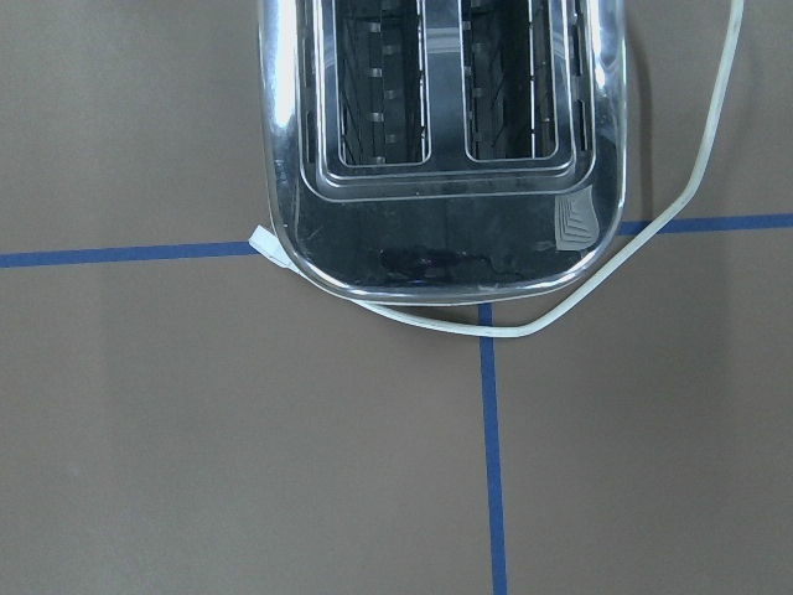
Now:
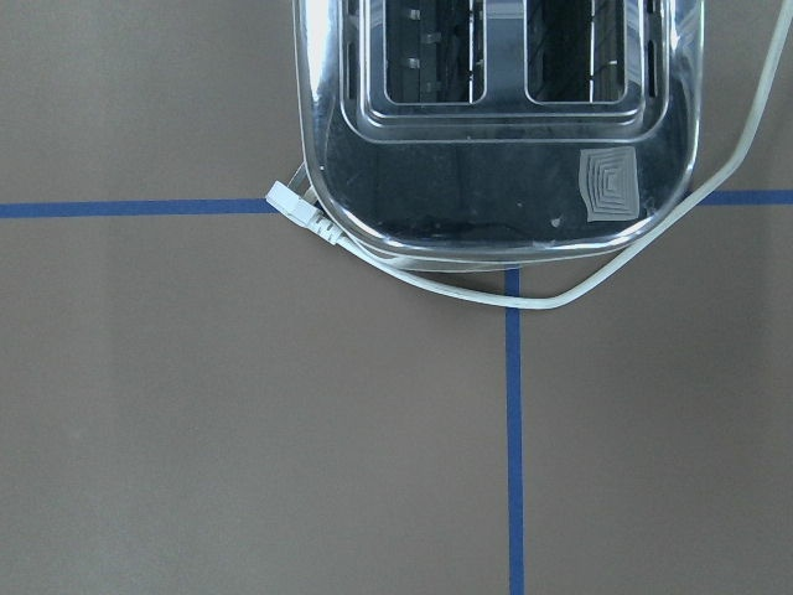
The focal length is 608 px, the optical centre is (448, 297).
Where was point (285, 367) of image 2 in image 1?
[272, 400]
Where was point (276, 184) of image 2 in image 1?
[258, 228]
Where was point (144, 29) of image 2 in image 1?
[133, 87]
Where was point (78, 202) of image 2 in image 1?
[74, 251]
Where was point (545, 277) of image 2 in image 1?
[516, 306]
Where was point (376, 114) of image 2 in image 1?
[332, 176]
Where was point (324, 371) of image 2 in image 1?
[308, 402]
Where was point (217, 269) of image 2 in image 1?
[205, 309]
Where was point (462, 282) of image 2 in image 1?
[438, 314]
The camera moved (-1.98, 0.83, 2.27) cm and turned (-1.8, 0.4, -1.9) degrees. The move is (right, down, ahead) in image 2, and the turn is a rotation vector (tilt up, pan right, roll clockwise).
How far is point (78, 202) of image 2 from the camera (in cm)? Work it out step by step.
In image 1: (74, 251)
Lens distortion: small
With the camera's turn undone = (74, 251) rotated by (1.8, -0.4, 1.9) degrees = (69, 219)
Parallax in y = 219 − 202 = 17 px
Pixels from centre = 219 − 297 = -78 px
Depth = (focal length × move down − pixels from centre × move ahead) / parallax = (608 × 0.83 − (-78) × 2.27) / 17 = (504.64 − (-177.06)) / 17 = 681.7 / 17 = 40.1 cm
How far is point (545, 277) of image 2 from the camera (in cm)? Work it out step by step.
In image 1: (516, 306)
Lens distortion: small
With the camera's turn undone = (516, 306) rotated by (1.8, -0.4, 1.9) degrees = (512, 289)
Parallax in x = 512 − 545 = -33 px
Pixels from centre = 512 − 448 = 64 px
Depth = (focal length × move right − pixels from centre × move ahead) / parallax = (608 × (-1.98) − 64 × 2.27) / (-33) = (-1203.84 − 145.28) / (-33) = -1349.12 / (-33) = 40.9 cm
